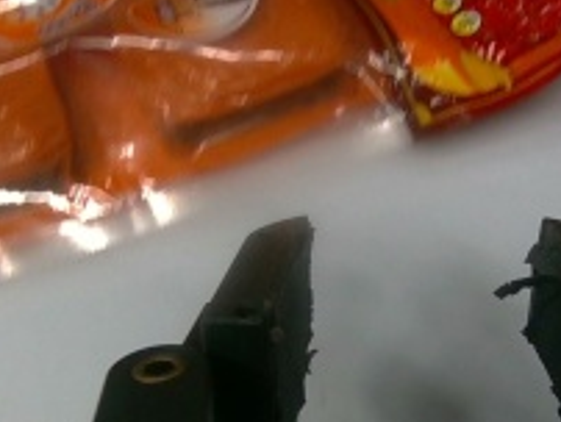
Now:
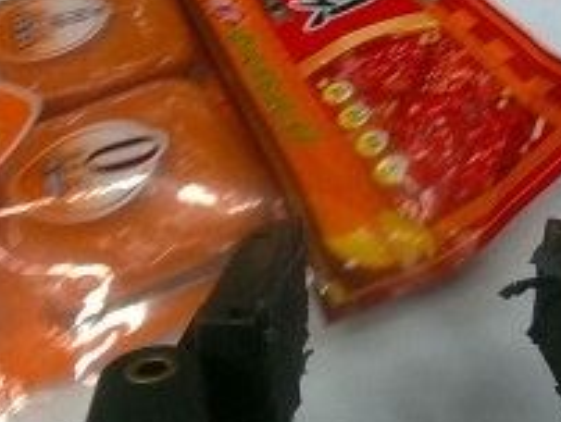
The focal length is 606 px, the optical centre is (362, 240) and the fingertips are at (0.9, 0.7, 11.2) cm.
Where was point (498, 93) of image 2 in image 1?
out of view
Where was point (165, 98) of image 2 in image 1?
out of view
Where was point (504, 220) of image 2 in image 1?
out of view
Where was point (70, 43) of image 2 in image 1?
out of view
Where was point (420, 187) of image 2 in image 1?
[495, 36]
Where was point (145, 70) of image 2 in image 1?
out of view
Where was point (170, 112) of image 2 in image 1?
out of view
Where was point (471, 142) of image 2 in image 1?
out of view
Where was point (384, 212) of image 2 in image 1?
[463, 53]
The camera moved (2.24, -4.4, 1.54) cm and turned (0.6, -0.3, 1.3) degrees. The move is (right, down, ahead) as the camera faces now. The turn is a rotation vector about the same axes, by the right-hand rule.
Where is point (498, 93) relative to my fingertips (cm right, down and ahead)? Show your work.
Match in image 1: out of view, so can't triangulate
Depth ≈ 16.5 cm
Right of the camera = (x - centre x) × depth / focal length = (498 - 362) × 16.5 / 606 = 3.7 cm
Down from the camera = (y - centre y) × depth / focal length = (93 - 240) × 16.5 / 606 = -4.0 cm
Offset = (right, down, depth) - fingertips = (3.7, -4.0, 16.5) - (0.9, 0.7, 11.2) = (2.8, -4.7, 5.3) cm
Between the fingers? no
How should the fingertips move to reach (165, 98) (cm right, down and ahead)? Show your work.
Match in image 1: out of view, so can't triangulate
Depth ≈ 16.9 cm
Right of the camera = (x - centre x) × depth / focal length = (165 - 362) × 16.9 / 606 = -5.5 cm
Down from the camera = (y - centre y) × depth / focal length = (98 - 240) × 16.9 / 606 = -4.0 cm
Offset = (right, down, depth) - fingertips = (-5.5, -4.0, 16.9) - (0.9, 0.7, 11.2) = (-6.4, -4.7, 5.7) cm
Between the fingers? no
